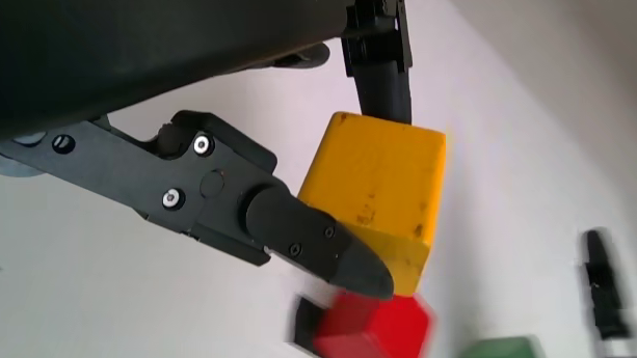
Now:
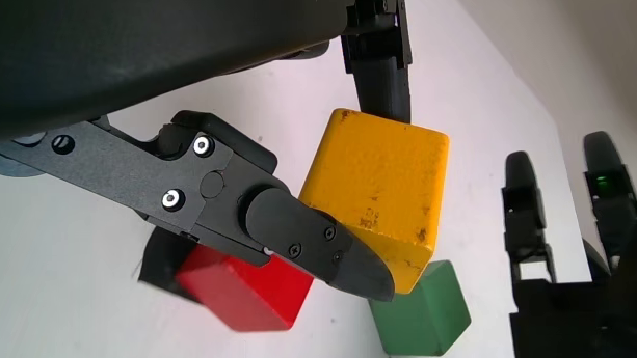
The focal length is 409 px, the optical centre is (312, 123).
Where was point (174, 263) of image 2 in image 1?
[310, 327]
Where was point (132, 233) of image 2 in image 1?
[284, 303]
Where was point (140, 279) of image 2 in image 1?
[293, 342]
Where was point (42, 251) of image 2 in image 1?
[231, 316]
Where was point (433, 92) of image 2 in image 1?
[502, 170]
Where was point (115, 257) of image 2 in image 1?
[274, 322]
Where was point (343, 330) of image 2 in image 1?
out of view
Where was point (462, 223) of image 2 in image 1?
[538, 299]
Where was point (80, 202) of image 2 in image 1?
[251, 278]
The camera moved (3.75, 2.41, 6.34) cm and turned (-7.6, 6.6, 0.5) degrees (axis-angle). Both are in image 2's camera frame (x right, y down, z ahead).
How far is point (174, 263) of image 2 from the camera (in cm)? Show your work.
In image 1: (310, 327)
Lens distortion: small
Without the rotation = (310, 327) rotated by (7.6, -6.6, -0.5) degrees = (265, 264)
Disparity in x = 265 - 174 = 91 px
Pixels from centre = 265 - 312 = -47 px
Depth = (focal length * move right - pixels from centre * move ahead) / disparity = (409 * 3.75 - (-47) * 6.34) / 91 = (1533.75 - (-297.98)) / 91 = 1831.73 / 91 = 20.1 cm
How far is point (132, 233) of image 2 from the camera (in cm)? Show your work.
In image 1: (284, 303)
Lens distortion: small
Without the rotation = (284, 303) rotated by (7.6, -6.6, -0.5) degrees = (240, 244)
Disparity in x = 240 - 132 = 108 px
Pixels from centre = 240 - 312 = -72 px
Depth = (focal length * move right - pixels from centre * move ahead) / disparity = (409 * 3.75 - (-72) * 6.34) / 108 = (1533.75 - (-456.48)) / 108 = 1990.23 / 108 = 18.4 cm
